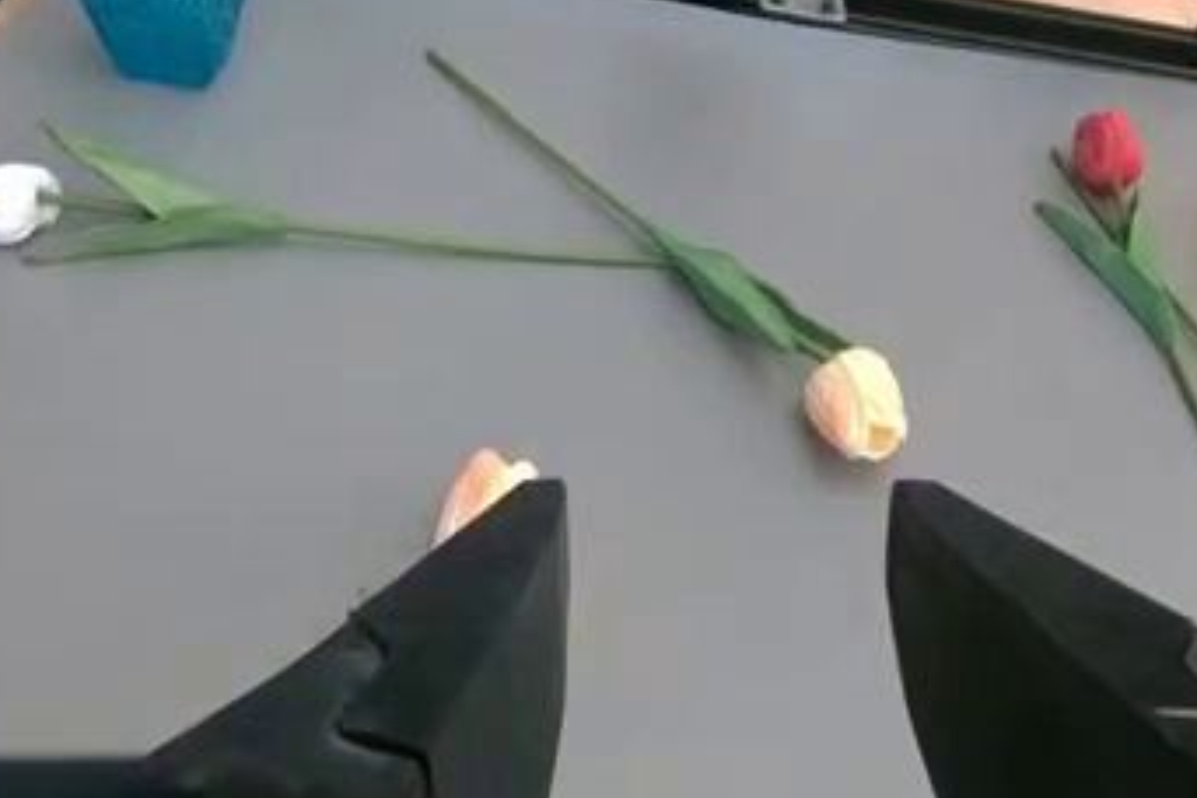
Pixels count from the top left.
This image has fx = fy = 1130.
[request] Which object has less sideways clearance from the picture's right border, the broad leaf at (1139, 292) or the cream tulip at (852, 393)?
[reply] the broad leaf
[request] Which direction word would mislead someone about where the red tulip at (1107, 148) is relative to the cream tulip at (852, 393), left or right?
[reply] left
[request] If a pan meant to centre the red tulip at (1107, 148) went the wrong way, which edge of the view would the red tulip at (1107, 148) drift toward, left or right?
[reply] right
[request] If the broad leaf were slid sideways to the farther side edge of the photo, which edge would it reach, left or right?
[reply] left
